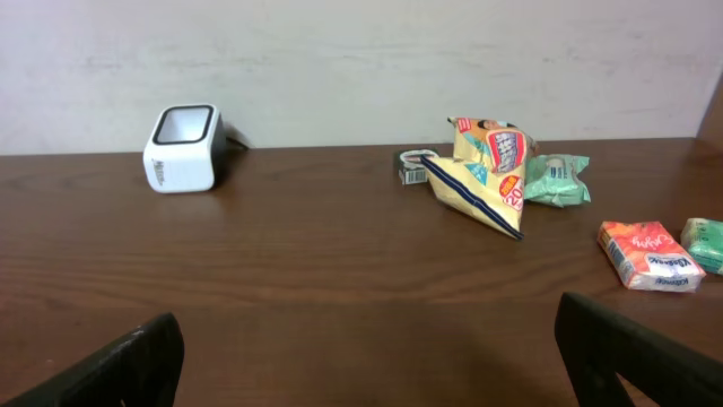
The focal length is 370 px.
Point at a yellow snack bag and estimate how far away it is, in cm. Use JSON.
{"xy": [478, 179], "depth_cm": 39.9}
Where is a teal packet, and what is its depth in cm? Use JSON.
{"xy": [556, 188], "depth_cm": 42.1}
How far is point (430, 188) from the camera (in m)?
0.487
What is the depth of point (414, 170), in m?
0.487
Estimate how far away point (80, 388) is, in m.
0.061
